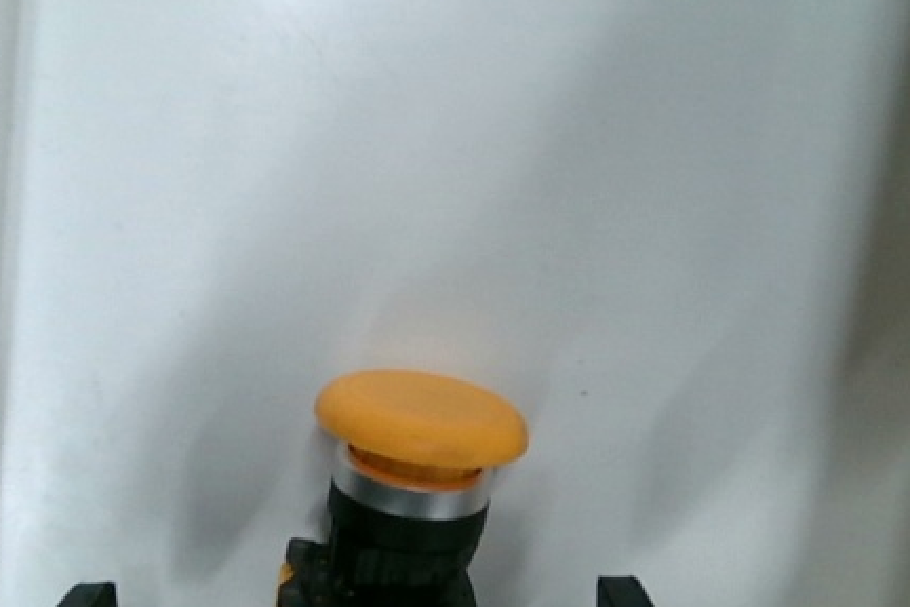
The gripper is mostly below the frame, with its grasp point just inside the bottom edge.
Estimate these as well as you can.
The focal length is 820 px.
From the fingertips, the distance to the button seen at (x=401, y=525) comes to 42mm.
